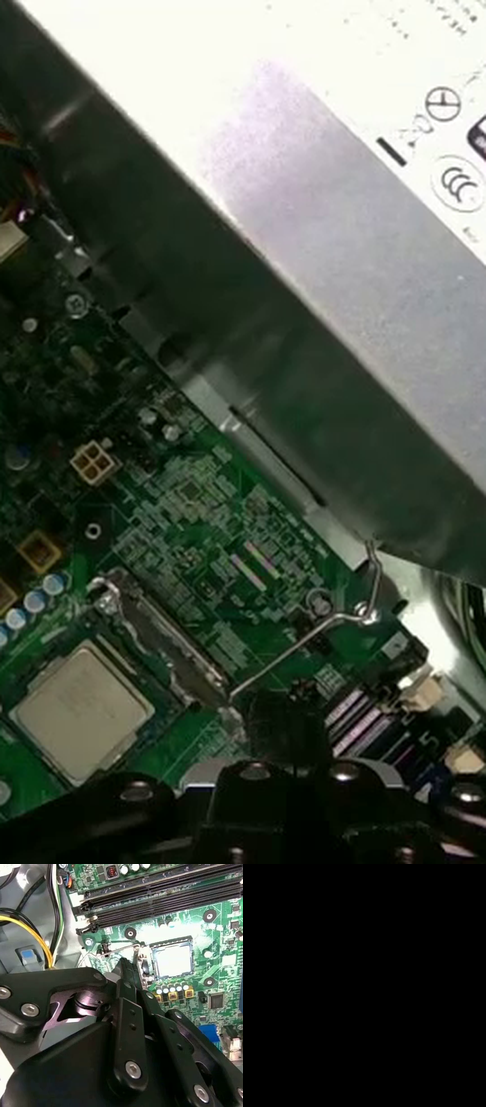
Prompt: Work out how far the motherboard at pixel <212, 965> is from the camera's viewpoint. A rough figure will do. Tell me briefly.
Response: The motherboard at pixel <212, 965> has a depth from the camera of 22 cm.

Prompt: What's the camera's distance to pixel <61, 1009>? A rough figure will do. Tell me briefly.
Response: The camera sees pixel <61, 1009> at a depth of 10 cm.

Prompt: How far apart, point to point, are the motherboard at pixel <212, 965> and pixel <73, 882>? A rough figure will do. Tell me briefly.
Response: The 3D distance between the motherboard at pixel <212, 965> and pixel <73, 882> comes to 16 cm.

